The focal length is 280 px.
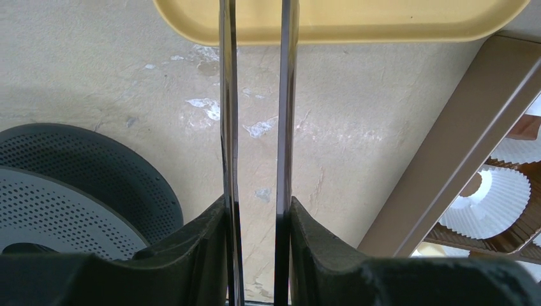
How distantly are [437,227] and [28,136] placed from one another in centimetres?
36.4

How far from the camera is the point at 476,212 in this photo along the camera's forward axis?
0.838 ft

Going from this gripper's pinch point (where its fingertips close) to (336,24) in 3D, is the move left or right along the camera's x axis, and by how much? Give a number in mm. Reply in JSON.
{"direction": "right", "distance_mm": 47}

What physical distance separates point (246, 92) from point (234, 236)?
12.8 cm

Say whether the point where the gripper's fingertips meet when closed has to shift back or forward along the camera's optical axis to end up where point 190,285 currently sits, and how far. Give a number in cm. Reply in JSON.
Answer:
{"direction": "back", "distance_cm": 8.8}

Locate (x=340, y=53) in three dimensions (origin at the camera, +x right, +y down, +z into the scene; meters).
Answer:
(0.049, -0.074, 0.201)

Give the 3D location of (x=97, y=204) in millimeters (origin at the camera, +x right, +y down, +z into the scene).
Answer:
(-122, 35, 188)

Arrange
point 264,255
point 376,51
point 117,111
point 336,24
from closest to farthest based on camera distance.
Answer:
1. point 336,24
2. point 376,51
3. point 117,111
4. point 264,255

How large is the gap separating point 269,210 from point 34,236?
0.191 m

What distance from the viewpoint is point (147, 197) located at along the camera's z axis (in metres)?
0.266

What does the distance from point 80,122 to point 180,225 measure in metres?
0.134

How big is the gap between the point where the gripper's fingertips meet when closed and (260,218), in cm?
14.3

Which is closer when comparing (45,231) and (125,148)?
(45,231)

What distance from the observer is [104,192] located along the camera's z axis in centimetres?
26.0

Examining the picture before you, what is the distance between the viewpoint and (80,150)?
0.787 ft

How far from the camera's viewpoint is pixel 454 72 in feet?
0.682

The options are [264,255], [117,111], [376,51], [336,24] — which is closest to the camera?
[336,24]

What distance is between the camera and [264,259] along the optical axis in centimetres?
31.7

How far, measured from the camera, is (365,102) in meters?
0.220

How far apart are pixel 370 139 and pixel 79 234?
243 millimetres

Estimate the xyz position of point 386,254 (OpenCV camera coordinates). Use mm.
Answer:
(103, 92, 251)

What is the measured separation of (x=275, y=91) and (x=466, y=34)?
130 millimetres

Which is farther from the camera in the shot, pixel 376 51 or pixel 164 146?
pixel 164 146

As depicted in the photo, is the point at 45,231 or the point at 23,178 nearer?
the point at 23,178

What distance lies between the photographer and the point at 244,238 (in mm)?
300

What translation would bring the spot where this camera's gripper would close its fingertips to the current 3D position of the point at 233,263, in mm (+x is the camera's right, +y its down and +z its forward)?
(-10, 22, -32)

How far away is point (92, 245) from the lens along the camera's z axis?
210 millimetres
